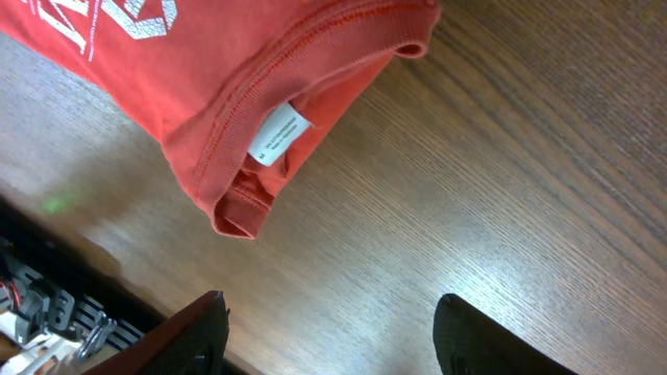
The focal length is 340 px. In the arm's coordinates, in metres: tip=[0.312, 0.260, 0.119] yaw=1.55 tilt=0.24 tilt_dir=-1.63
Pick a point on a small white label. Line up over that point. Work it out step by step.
Small white label: at (286, 125)
Spot straight below the gripper: (381, 160)
Offset right in the picture ≈ -0.044 m
Offset up in the picture ≈ 0.031 m
Picture right, in the arm's axes = (cos(yaw), sin(yaw)) = (cos(1.55), sin(1.55)) = (0.021, 1.000)
Picture up, in the arm's axes = (-sin(yaw), cos(yaw)) = (-1.000, 0.021)
Move = offset right × picture right + offset up × picture up = -0.044 × (0.021, 1.000) + 0.031 × (-1.000, 0.021) = (-0.032, -0.043) m
Goal = tip + move = (0.312, 0.260) + (-0.032, -0.043) = (0.280, 0.217) m
Distance to move = √((-0.032)² + (-0.043)²) = 0.054 m
Lined up before the move (within 0.02 m)? 0.054 ≥ 0.02, so no
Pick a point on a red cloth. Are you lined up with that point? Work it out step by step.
Red cloth: at (200, 63)
Spot straight below the gripper: (381, 160)
Offset right in the picture ≈ -0.080 m
Offset up in the picture ≈ 0.059 m
Picture right, in the arm's axes = (cos(yaw), sin(yaw)) = (cos(1.55), sin(1.55)) = (0.021, 1.000)
Picture up, in the arm's axes = (-sin(yaw), cos(yaw)) = (-1.000, 0.021)
Move = offset right × picture right + offset up × picture up = -0.080 × (0.021, 1.000) + 0.059 × (-1.000, 0.021) = (-0.061, -0.079) m
Goal = tip + move = (0.312, 0.260) + (-0.061, -0.079) = (0.251, 0.181) m
Distance to move = √((-0.061)² + (-0.079)²) = 0.100 m
Lined up (within 0.02 m)? 0.100 ≥ 0.02, so no
